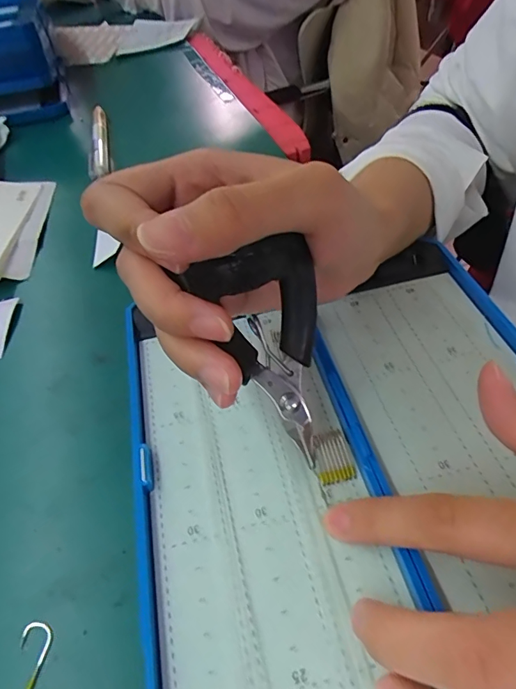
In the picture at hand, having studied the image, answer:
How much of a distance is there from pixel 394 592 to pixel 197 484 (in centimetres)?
7.9

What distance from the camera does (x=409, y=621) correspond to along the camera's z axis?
0.117 meters

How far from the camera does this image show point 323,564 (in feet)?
0.518

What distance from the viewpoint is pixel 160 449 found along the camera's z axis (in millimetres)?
193

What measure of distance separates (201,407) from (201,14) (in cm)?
68.8

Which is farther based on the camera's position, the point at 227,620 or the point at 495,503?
the point at 227,620

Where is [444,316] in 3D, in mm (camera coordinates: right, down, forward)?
(93, -14, 229)

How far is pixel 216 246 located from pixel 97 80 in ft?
1.883

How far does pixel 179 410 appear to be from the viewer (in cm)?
20.6

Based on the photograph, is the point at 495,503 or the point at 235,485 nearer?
the point at 495,503

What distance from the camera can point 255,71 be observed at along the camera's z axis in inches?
32.14

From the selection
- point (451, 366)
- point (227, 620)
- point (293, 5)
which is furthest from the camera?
point (293, 5)

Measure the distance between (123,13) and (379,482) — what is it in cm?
77.3

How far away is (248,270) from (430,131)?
0.185 m

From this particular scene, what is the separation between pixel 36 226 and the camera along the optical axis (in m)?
0.323

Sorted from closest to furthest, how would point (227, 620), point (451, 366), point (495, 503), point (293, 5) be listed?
point (495, 503) → point (227, 620) → point (451, 366) → point (293, 5)

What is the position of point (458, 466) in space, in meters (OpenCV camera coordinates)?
(0.077, 0.047, 0.176)

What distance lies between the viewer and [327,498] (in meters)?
0.173

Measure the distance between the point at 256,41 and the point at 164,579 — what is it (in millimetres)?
812

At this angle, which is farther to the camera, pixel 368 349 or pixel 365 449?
pixel 368 349

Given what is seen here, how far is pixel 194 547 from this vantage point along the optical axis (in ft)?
0.542

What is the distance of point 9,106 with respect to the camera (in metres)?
0.470

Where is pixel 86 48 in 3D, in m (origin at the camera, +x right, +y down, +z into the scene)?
(-0.231, -0.399, 0.615)
